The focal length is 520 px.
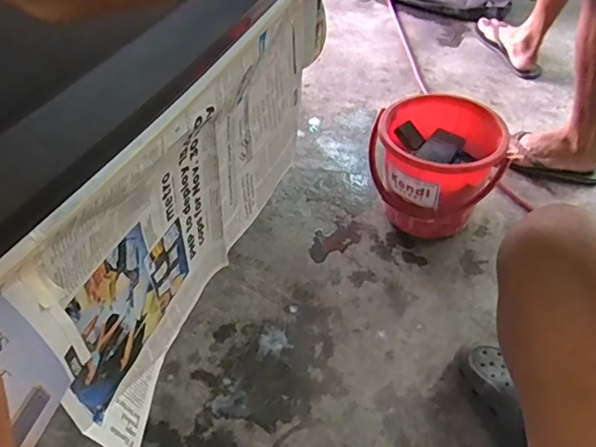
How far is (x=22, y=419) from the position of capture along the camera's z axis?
362 mm

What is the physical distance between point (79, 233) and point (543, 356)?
15.45 inches

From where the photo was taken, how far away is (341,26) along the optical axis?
1.984 m

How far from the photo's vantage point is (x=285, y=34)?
2.232 ft

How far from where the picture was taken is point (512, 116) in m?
1.429

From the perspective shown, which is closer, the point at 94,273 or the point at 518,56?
the point at 94,273

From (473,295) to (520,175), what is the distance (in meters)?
0.398

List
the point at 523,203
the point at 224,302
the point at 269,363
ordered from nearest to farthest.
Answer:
the point at 269,363 < the point at 224,302 < the point at 523,203

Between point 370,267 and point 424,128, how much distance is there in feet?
1.099

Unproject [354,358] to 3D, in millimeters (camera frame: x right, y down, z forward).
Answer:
(101, 240, 929)

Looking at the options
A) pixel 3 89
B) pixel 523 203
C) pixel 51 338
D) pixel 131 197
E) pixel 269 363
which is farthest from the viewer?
pixel 523 203

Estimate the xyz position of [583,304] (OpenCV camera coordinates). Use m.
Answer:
(0.240, 0.068, 0.439)

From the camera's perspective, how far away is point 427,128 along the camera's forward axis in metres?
1.140

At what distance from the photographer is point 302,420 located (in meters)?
0.853

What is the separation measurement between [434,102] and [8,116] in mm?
927

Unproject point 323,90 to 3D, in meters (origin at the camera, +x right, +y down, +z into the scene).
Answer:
(0.077, -0.400, 1.569)

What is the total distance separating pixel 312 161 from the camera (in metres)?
1.319

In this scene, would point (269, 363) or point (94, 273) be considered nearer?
point (94, 273)

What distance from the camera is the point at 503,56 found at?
1.614 m

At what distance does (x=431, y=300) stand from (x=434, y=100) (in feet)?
1.389

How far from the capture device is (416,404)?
0.868 m

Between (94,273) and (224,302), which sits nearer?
(94,273)

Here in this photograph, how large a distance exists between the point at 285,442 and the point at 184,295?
0.362m
